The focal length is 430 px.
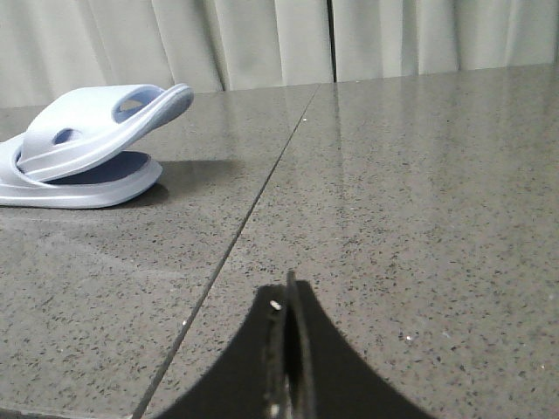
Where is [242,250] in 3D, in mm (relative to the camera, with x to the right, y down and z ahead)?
(-24, 35, 296)

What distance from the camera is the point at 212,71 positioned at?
753 mm

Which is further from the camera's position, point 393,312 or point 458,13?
point 458,13

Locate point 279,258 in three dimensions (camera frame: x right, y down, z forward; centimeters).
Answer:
(0.2, 3.9, 28.2)

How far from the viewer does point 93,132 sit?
0.350 m

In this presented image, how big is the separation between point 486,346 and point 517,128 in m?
0.302

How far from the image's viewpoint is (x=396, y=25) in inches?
26.02

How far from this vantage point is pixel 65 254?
32.4 cm

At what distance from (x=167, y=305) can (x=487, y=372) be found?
170 mm

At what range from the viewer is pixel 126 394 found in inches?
7.93

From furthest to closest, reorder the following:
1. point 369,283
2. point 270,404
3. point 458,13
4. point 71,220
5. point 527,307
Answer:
point 458,13
point 71,220
point 369,283
point 527,307
point 270,404

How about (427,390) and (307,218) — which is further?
(307,218)

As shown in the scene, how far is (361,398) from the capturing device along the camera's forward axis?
6.5 cm

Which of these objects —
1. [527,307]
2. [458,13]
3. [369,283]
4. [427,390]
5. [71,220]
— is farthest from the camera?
[458,13]

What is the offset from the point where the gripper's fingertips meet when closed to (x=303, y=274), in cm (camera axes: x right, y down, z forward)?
(1.3, 1.4, 14.7)

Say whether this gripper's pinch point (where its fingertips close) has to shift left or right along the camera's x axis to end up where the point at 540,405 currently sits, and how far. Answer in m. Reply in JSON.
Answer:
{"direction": "right", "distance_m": 0.101}

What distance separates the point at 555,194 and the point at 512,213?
43 mm

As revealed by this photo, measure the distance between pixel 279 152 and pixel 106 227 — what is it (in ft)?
0.624

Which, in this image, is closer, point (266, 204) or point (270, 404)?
point (270, 404)

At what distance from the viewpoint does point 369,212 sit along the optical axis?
1.051 ft

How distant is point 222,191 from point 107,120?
11.1 cm

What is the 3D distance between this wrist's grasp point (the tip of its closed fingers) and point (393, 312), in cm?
12.6

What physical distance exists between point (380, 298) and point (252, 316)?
0.158 meters

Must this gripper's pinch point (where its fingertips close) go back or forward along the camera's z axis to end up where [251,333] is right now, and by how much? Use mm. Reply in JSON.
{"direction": "back", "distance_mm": 30}

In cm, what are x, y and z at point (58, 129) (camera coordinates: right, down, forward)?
(-18.2, -5.9, 36.3)

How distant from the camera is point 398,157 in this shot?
404 millimetres

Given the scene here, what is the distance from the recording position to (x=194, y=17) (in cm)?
71.5
